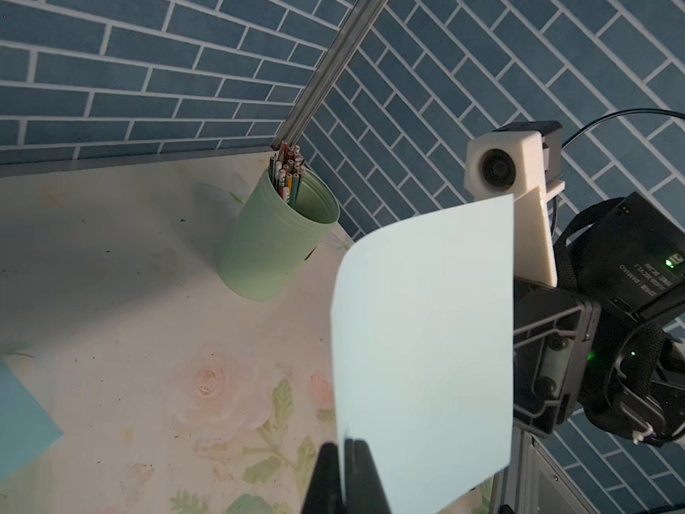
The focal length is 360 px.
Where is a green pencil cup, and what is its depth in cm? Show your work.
Pixel: (277, 236)
Edges: (226, 285), (317, 177)
Span in pixels = sqrt((317 - 226)^2 + (285 - 177)^2) = 141 px
Real span ≈ 18.2 cm
Distance from the camera = focal length * real span / span in pixels = 360 * 18.2 / 141 = 46.5 cm
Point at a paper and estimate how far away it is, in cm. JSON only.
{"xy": [422, 299], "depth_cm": 11.5}
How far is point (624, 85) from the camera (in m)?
0.510
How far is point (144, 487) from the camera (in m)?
0.307
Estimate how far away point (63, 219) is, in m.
0.398
